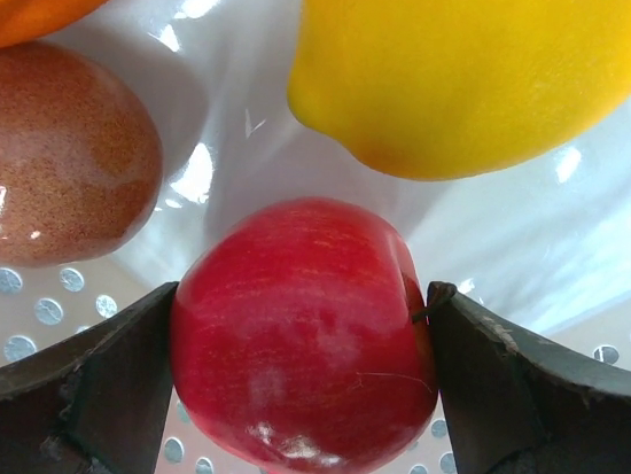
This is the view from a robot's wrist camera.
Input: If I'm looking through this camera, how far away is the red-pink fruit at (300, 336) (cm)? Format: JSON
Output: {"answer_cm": 10.4}
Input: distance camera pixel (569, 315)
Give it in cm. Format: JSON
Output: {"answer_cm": 19.2}
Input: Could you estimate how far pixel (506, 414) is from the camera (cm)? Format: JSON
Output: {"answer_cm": 8.9}
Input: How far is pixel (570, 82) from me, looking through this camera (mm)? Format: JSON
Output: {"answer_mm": 86}
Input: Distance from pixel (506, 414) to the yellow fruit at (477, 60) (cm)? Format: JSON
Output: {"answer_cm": 7.0}
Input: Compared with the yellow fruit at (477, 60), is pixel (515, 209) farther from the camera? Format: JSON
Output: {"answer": true}
